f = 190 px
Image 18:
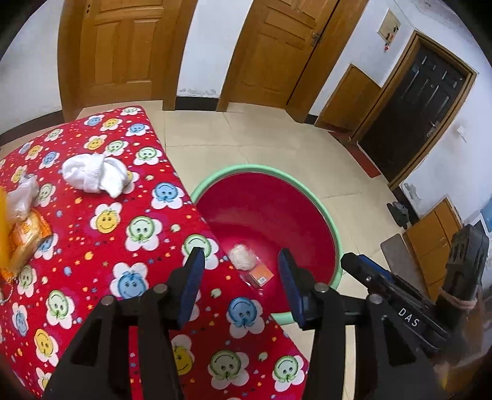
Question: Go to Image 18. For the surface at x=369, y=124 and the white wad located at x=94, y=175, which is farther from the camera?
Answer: The surface at x=369, y=124.

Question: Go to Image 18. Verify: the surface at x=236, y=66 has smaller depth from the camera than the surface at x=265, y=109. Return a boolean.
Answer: True

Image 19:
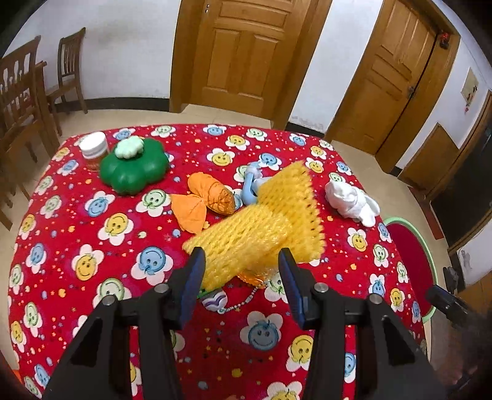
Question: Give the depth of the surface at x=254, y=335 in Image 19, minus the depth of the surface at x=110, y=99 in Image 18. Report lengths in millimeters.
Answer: -985 millimeters.

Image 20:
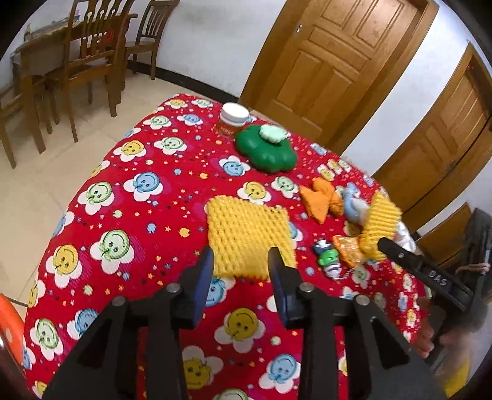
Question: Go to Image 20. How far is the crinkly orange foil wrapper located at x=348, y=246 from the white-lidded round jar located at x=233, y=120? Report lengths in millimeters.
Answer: 225 millimeters.

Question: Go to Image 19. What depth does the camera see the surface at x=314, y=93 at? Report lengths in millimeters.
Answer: 1186 millimeters.

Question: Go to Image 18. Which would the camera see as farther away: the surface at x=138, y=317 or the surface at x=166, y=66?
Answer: The surface at x=166, y=66.

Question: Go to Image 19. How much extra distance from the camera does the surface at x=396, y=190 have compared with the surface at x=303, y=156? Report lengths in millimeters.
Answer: 1180 millimeters.

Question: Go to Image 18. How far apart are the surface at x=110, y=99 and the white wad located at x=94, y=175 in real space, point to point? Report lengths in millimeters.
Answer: 1612 millimeters.

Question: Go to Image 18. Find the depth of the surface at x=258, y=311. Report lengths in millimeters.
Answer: 153 millimeters.

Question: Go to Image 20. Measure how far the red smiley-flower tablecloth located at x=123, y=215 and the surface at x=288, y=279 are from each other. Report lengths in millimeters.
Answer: 146 millimeters.

